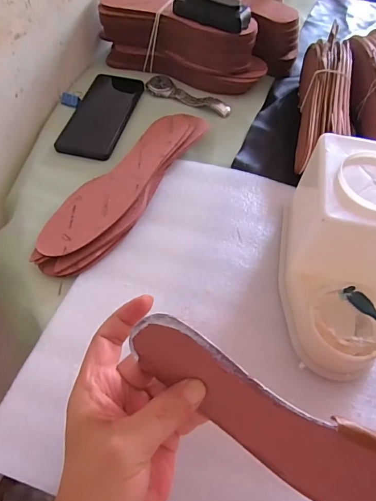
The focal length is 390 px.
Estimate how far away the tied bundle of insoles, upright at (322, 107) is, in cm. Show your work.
Opposite edges: (335, 22), (297, 174)
True span ≈ 21.0 cm
Span in pixels = √((335 - 297)² + (174 - 22)²) = 157 px
Distance from the camera = focal length × true span / span in pixels = 390 × 21.0 / 157 = 52.2 cm
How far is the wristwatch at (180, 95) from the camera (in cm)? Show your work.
Opposite edges: (147, 81), (231, 108)
True span ≈ 13.2 cm
Span in pixels = √((231 - 147)² + (108 - 81)²) = 88 px
Distance from the camera = focal length × true span / span in pixels = 390 × 13.2 / 88 = 58.5 cm
